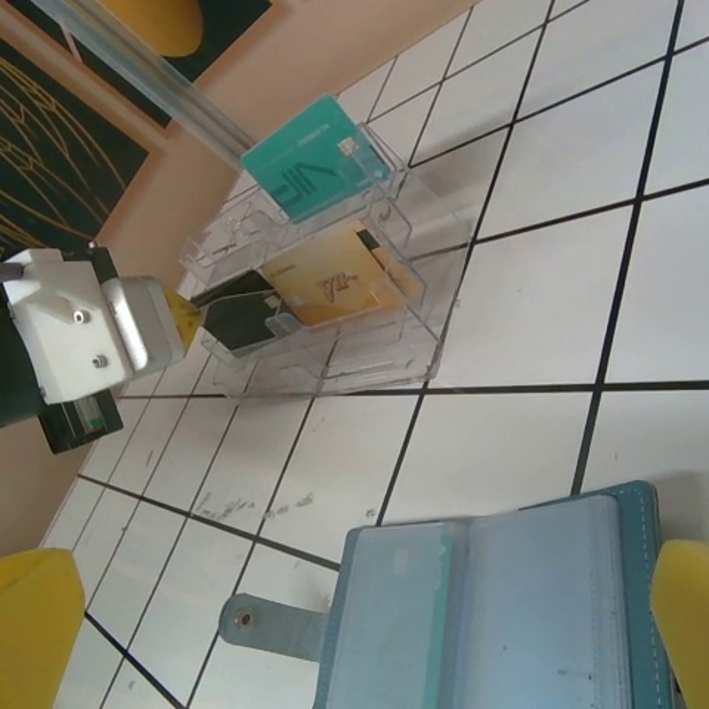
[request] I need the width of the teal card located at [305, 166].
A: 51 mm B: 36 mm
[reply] A
